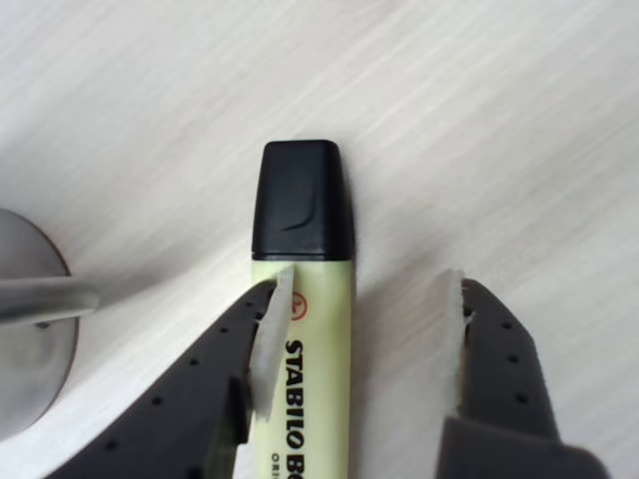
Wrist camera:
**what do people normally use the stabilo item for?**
it's used to highlight text on paper.

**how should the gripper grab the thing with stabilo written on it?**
across its narrow width, by the body

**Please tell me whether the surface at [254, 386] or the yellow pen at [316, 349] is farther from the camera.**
The yellow pen at [316, 349].

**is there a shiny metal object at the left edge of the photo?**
yes, there is

